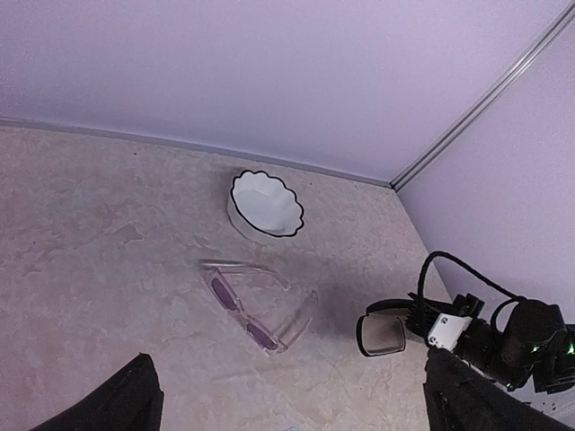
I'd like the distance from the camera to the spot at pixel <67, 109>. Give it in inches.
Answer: I'd estimate 17.0 inches.
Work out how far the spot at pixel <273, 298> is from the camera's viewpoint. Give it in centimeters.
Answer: Estimated at 47.7 centimeters.
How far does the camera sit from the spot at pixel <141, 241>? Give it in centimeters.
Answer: I'd estimate 40.8 centimeters.
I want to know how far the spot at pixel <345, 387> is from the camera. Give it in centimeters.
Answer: Looks like 44.2 centimeters.
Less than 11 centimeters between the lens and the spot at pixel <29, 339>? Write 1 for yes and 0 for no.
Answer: 0
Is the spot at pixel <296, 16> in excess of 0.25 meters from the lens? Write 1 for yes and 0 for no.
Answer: 1
